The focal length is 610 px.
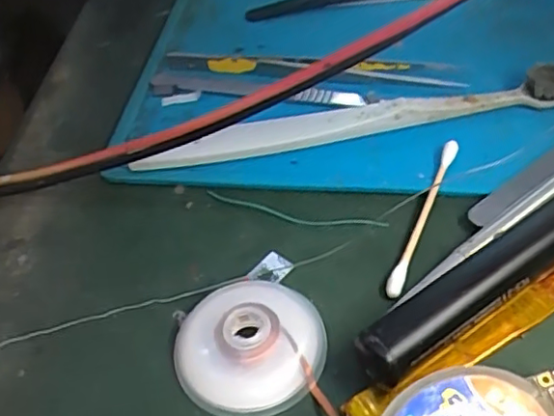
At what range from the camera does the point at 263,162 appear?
9.37 inches

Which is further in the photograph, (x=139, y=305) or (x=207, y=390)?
(x=139, y=305)

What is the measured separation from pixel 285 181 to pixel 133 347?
82 millimetres

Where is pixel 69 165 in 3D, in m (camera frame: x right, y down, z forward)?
(-0.078, -0.016, 0.230)

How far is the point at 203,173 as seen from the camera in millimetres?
237

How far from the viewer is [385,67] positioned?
0.268 meters

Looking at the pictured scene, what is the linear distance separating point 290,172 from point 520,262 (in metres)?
0.090

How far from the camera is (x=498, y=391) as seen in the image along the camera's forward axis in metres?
0.139

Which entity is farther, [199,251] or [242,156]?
[242,156]

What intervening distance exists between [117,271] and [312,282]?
0.067m

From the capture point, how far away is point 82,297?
8.13 inches

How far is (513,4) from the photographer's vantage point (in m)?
0.304

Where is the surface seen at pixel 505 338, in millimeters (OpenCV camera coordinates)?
(68, 39, 183)

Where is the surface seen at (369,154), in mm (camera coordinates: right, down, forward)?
(36, -21, 238)

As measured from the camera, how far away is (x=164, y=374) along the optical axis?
0.184 m

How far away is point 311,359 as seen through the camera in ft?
0.596

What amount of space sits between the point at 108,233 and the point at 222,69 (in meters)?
0.095

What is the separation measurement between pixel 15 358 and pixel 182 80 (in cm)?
13.3

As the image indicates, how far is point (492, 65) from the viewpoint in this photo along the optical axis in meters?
0.274

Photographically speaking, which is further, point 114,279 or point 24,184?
point 24,184

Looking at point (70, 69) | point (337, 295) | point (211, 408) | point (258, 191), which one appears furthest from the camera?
point (70, 69)

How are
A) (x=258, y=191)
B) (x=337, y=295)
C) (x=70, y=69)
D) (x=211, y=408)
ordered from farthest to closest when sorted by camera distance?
(x=70, y=69) > (x=258, y=191) > (x=337, y=295) > (x=211, y=408)
